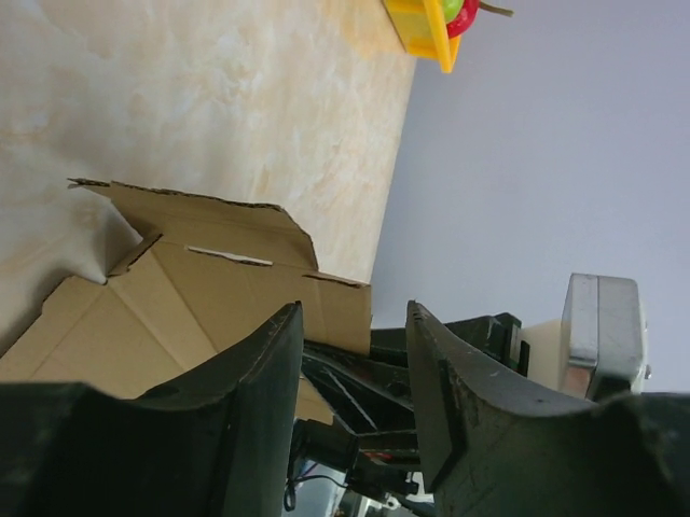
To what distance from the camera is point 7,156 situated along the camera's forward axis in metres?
0.127

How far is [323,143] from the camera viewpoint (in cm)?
37.0

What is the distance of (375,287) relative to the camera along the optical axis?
0.820 m

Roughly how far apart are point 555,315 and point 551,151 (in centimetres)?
27.3

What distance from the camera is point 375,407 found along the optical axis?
0.749ft

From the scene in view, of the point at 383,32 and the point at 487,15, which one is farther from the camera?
the point at 487,15

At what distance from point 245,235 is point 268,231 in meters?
0.014

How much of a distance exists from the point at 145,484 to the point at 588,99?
2.480 feet

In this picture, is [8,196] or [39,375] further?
[39,375]

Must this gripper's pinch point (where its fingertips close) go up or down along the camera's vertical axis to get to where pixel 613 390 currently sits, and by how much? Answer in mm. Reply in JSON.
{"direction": "down", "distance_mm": 26}

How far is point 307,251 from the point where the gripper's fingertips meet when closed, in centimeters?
2.8

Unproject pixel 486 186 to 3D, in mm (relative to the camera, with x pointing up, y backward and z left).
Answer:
(123, -712, -231)

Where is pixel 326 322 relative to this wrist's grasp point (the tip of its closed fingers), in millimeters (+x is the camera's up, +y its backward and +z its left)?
(-11, -54, 13)

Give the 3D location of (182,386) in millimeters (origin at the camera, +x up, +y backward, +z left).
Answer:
(-23, -77, 31)

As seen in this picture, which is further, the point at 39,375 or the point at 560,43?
the point at 560,43

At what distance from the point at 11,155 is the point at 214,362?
9.9 cm

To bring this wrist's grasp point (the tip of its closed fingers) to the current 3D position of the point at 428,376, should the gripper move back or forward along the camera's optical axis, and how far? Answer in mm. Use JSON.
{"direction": "back", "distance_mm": 48}

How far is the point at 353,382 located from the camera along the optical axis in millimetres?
223

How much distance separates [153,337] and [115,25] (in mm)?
143

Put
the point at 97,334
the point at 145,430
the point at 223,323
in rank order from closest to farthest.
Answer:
1. the point at 145,430
2. the point at 97,334
3. the point at 223,323

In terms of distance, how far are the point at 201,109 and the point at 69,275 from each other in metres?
0.098

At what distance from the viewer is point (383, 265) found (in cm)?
80.3

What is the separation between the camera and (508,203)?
27.85 inches

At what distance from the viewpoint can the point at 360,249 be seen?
0.607 meters

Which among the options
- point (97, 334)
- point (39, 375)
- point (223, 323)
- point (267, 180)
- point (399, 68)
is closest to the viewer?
point (39, 375)

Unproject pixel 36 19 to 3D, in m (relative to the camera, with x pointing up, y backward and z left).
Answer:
(0.072, -0.125, 0.094)

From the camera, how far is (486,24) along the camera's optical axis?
656 millimetres
